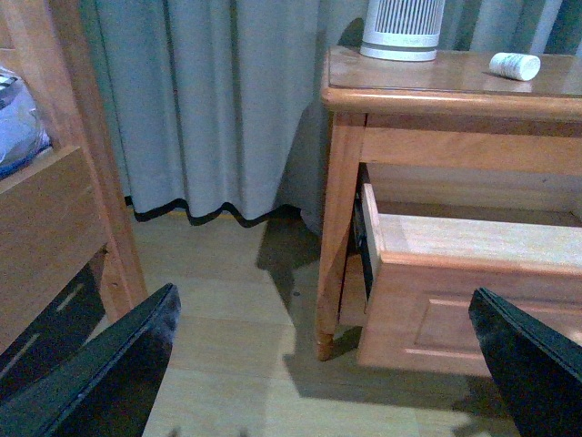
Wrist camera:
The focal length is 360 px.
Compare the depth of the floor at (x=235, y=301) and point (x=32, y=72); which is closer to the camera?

Point (x=32, y=72)

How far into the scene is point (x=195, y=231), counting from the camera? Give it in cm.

103.0 cm

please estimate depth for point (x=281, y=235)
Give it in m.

1.027 m

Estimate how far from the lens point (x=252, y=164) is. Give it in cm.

90.9 cm

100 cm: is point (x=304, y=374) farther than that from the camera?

Nope

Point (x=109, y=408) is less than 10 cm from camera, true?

Yep

